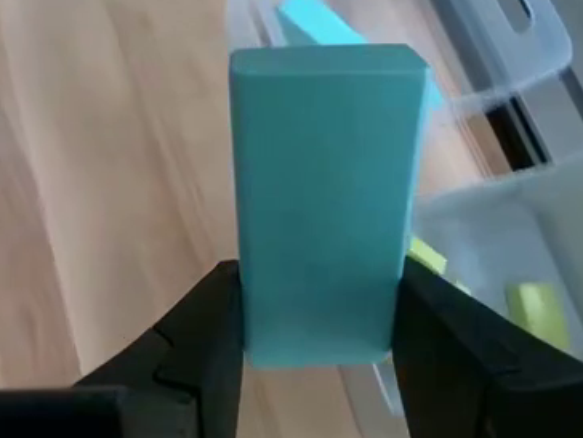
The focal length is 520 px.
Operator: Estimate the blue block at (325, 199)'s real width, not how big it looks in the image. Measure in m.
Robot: ~0.029 m.
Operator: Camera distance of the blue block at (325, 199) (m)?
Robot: ~0.085 m.
